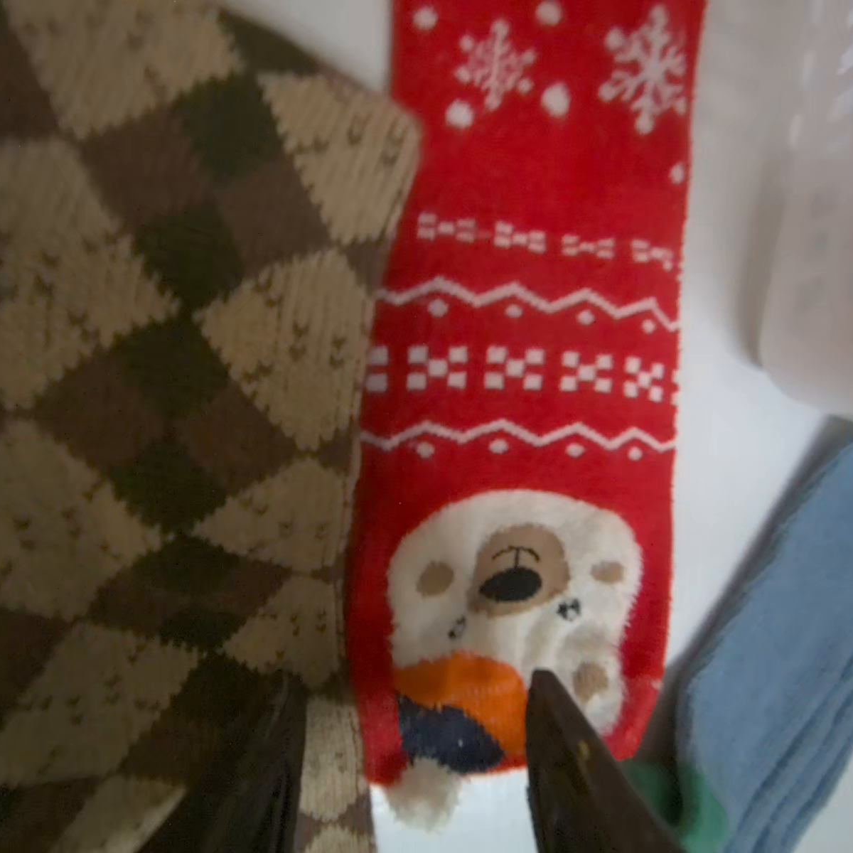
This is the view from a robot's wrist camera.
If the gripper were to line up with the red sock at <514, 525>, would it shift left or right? Right, no doubt.
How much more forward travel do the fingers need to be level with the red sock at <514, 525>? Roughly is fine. Looks like 2cm.
